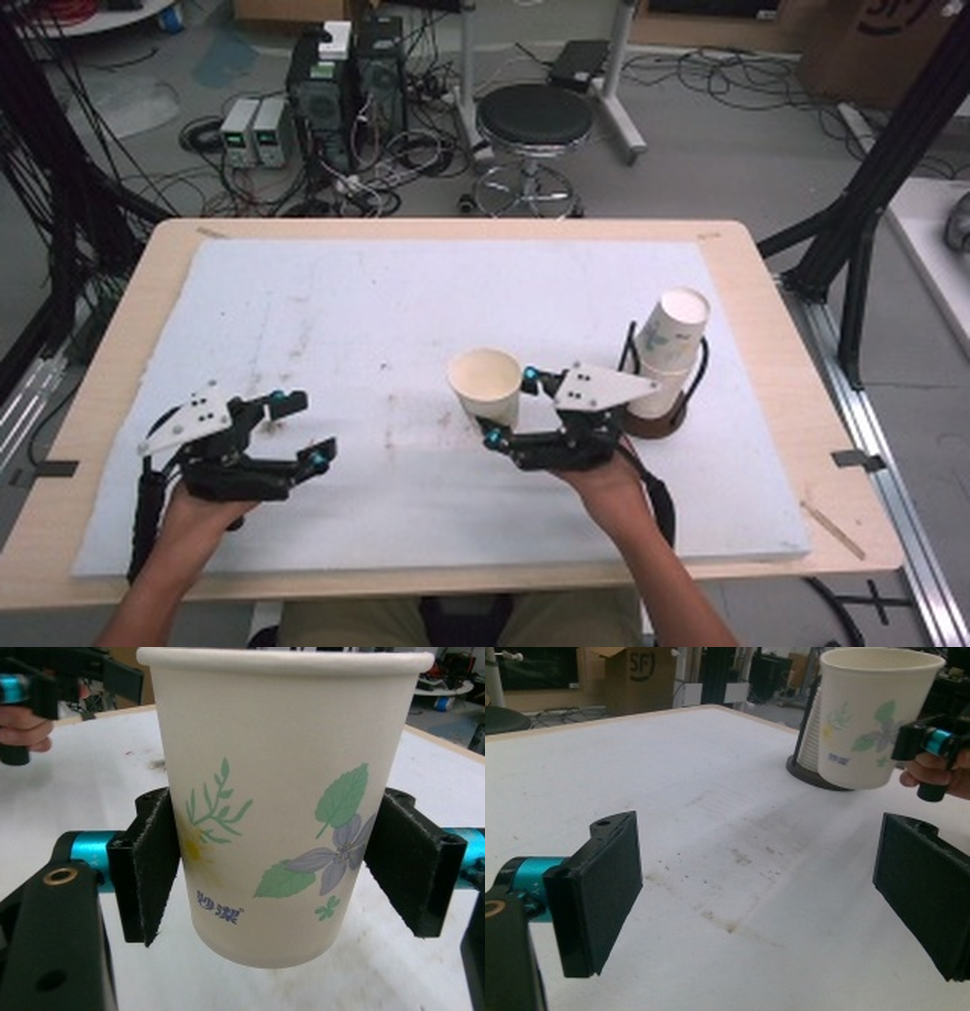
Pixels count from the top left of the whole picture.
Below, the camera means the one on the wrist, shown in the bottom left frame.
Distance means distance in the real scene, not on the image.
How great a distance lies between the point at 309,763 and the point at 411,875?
39 mm

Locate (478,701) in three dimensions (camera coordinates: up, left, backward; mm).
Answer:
(1070, -1967, -2712)

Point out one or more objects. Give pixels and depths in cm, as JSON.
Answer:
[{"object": "upright white paper cup", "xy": [281, 807], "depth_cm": 7.0}]

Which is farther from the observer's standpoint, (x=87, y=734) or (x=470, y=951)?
(x=87, y=734)

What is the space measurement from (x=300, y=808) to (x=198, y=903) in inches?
1.85

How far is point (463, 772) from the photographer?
0.371 meters

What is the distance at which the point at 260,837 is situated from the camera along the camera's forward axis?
0.245ft

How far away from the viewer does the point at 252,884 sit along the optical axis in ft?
0.270

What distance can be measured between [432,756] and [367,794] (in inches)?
15.38

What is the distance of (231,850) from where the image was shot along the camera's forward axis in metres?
0.079

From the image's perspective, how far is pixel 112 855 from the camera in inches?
2.65

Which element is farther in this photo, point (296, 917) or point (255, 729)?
point (296, 917)

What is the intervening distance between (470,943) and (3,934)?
97 mm

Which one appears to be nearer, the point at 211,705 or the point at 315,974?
the point at 211,705

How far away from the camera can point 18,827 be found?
277mm

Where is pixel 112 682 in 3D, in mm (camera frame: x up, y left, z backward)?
(115, 101, -257)

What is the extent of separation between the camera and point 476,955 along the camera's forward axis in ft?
0.223

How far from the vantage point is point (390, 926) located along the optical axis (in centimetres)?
20.6
